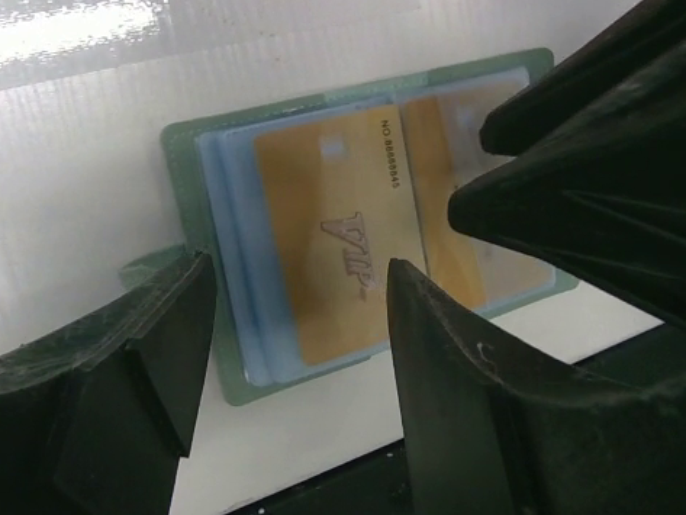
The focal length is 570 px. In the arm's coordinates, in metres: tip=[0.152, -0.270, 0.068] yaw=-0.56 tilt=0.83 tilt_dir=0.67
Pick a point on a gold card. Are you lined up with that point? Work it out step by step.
Gold card: pixel (335, 182)
Spot straight below the gripper: (252, 231)
Offset right in the picture ≈ 0.030 m
Offset up in the picture ≈ 0.018 m
Picture right, in the arm's axes = (cos(yaw), sin(yaw)) = (cos(-0.56), sin(-0.56)) = (0.847, -0.531)
Picture up, in the arm's axes = (-sin(yaw), cos(yaw)) = (0.531, 0.847)
Move = offset right × picture right + offset up × picture up = 0.030 × (0.847, -0.531) + 0.018 × (0.531, 0.847) = (0.035, -0.001) m
Target = tip + move = (0.152, -0.270) + (0.035, -0.001) = (0.187, -0.271) m
Distance to move = √(0.035² + (-0.001)²) = 0.035 m
Lined up (within 0.02 m)? 0.035 ≥ 0.02, so no
